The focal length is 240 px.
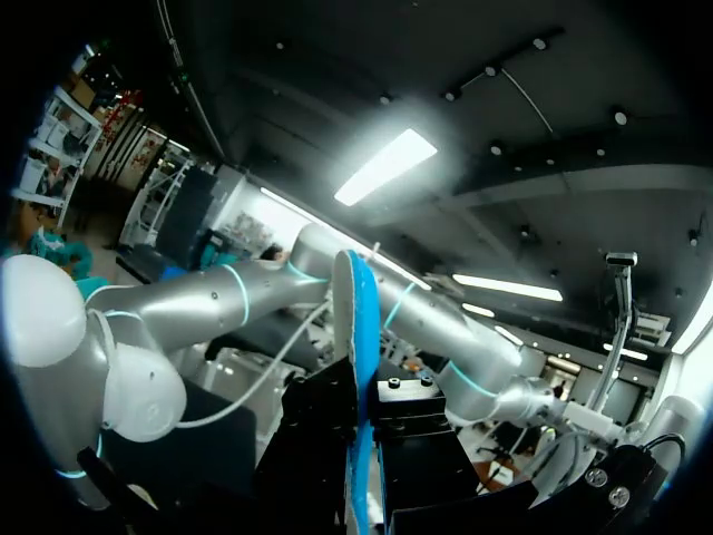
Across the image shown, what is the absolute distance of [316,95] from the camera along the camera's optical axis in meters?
2.321

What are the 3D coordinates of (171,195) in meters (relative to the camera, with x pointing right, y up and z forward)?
(-2.972, 1.215, 2.579)

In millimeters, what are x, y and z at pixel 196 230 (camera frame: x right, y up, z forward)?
(-1290, 341, 1468)

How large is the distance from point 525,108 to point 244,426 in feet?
8.794

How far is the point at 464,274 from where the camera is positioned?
4.667 meters

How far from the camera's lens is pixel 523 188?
1826 mm

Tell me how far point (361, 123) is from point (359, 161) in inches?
28.73

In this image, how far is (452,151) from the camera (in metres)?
2.250

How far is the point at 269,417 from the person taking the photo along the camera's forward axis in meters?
1.255

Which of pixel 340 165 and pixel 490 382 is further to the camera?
pixel 340 165

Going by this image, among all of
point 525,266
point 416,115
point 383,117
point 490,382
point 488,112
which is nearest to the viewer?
point 490,382

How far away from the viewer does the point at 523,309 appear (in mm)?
4443

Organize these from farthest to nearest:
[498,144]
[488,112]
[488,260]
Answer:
[488,260] → [498,144] → [488,112]

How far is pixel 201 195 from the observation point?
1471 millimetres

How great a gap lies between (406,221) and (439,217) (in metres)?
0.720

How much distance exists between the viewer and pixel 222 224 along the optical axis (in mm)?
4110

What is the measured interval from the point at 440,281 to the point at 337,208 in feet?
8.959

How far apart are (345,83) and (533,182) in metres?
2.231

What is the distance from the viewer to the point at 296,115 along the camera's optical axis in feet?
9.169

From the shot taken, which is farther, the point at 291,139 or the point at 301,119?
the point at 291,139

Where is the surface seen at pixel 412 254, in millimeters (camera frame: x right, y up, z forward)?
(1060, 422, 4999)

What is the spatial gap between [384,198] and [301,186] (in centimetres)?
197.1

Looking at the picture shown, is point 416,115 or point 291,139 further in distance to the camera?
point 291,139
